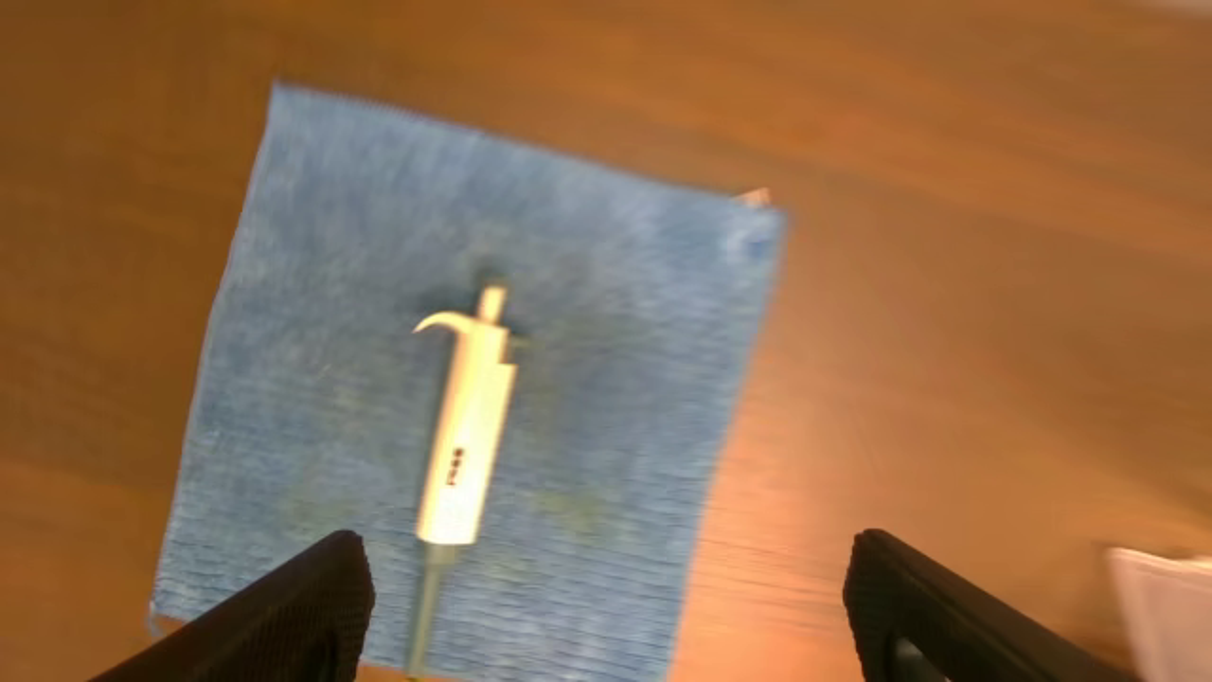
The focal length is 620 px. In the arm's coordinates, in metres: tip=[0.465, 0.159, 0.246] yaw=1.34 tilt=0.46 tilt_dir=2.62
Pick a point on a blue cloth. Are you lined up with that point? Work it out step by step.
Blue cloth: at (402, 205)
Spot straight below the gripper: (557, 394)
Offset right in the picture: about -0.086 m
Offset up in the picture: about 0.105 m
Picture right, in the arm's axes = (cos(yaw), sin(yaw)) = (cos(1.34), sin(1.34)) = (0.229, 0.973)
Picture up, in the arm's axes = (-sin(yaw), cos(yaw)) = (-0.973, 0.229)
Move = offset right * picture right + offset up * picture up = -0.086 * (0.229, 0.973) + 0.105 * (-0.973, 0.229) = (-0.122, -0.060) m
Target = tip + move = (0.465, 0.159) + (-0.122, -0.060) = (0.343, 0.099) m
Distance to move = sqrt((-0.122)^2 + (-0.060)^2) = 0.136 m
Lined up (within 0.02 m)? 0.136 >= 0.02, so no
